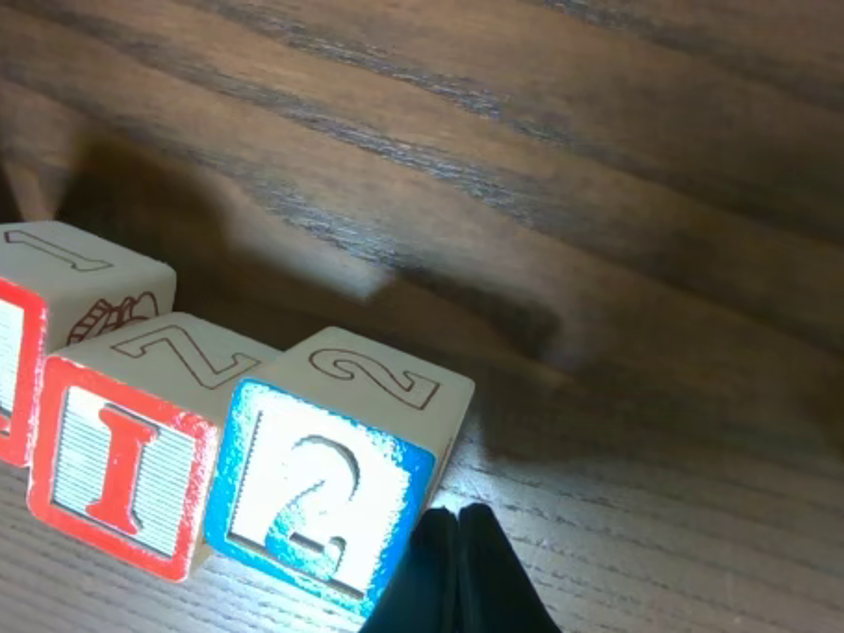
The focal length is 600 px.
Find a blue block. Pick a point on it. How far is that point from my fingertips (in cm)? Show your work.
Where the fingertips would meet: pixel (447, 552), depth ≈ 9.5 cm
Blue block: pixel (319, 485), depth ≈ 8.4 cm
Forward = object depth - fingertip depth = 8.4 - 9.5 = -1.1 cm
Right of the fingertips ≈ -1.8 cm
Down from the fingertips ≈ -1.3 cm
Distance = √(forward² + right² + down²) = √((-1.1)² + (-1.8)² + (-1.3)²) = 2.5 cm
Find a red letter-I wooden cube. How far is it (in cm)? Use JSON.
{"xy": [140, 387], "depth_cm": 8.8}
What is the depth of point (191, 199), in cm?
10.9
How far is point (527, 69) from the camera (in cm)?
9.2
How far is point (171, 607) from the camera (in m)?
0.14
